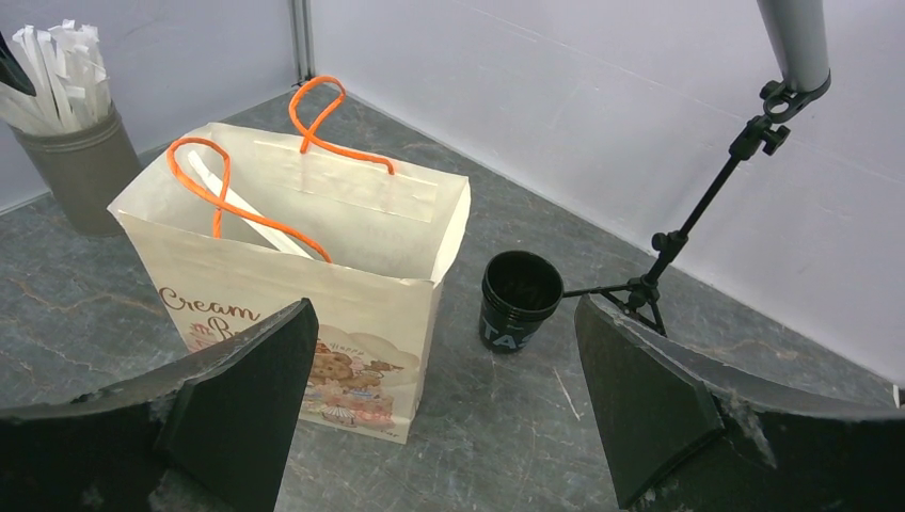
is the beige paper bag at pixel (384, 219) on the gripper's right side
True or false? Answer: false
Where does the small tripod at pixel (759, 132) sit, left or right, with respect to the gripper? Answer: Hmm, right.
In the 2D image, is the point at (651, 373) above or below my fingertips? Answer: The point at (651, 373) appears below the fingertips in the 2D image.
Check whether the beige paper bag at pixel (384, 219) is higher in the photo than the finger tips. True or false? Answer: True.
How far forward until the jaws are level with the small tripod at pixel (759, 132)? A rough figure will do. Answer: About 275 mm.
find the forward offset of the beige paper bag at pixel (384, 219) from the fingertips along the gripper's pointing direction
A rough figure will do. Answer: 200 mm from the fingertips.
